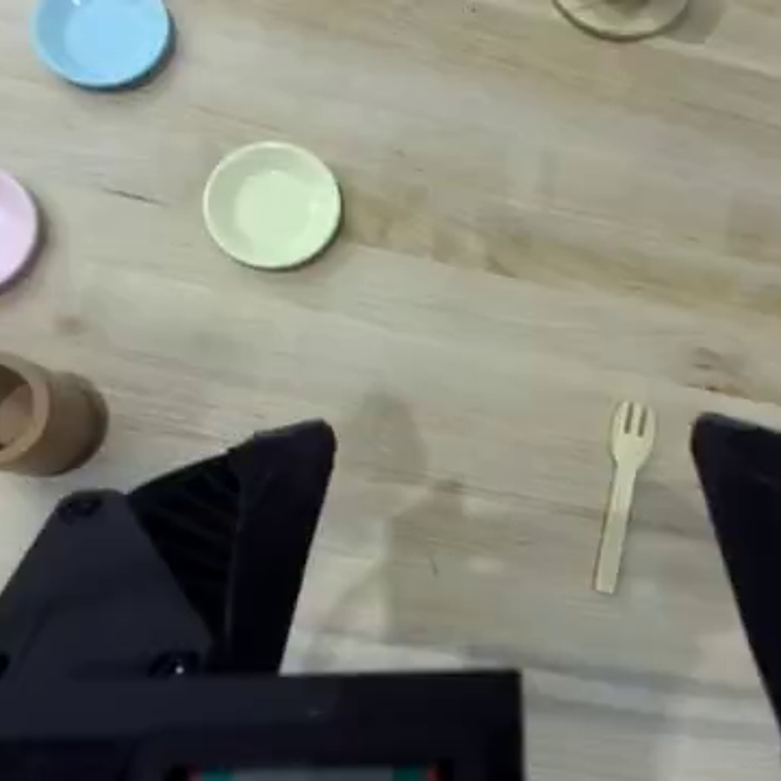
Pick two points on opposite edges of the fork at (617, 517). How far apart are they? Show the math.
Actual size ≈ 11.4 cm
Edge pixels: (605, 593), (637, 403)
Size in pixels = √((637 − 605)² + (593 − 403)²) = 193 px
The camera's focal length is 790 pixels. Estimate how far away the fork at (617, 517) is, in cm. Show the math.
Distance = focal length × actual size ÷ size in pixels = 790 × 11.4 ÷ 193 = 46.7 cm
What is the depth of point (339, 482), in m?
0.453
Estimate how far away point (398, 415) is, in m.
0.465
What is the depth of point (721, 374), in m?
0.493
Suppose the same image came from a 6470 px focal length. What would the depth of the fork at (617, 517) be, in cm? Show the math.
Distance = focal length × actual size ÷ size in pixels = 6470 × 11.4 ÷ 193 = 382.2 cm
